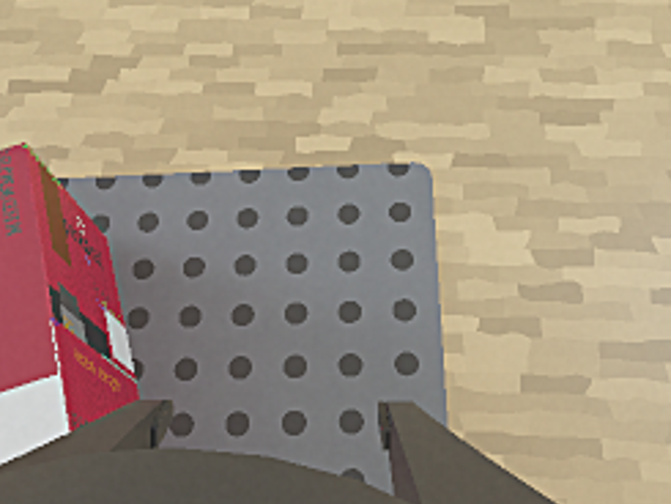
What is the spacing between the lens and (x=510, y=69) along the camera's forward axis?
1.324 feet

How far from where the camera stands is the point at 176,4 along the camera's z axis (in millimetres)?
439

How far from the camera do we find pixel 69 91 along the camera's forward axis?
0.422 meters

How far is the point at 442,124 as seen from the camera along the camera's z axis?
15.53 inches

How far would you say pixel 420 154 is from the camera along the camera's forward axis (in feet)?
1.275

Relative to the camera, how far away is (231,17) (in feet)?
1.418
